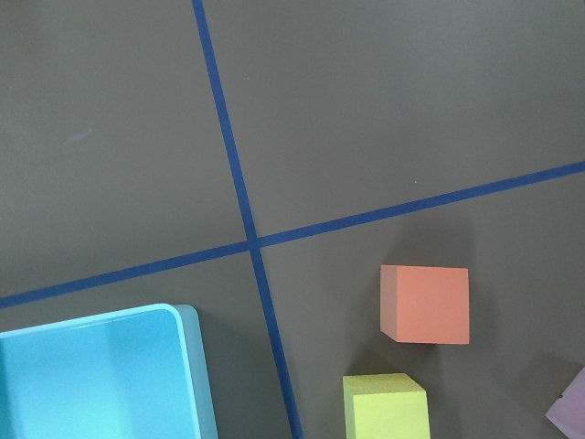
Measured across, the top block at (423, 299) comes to 78 mm.
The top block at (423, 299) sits 343 mm from the camera.
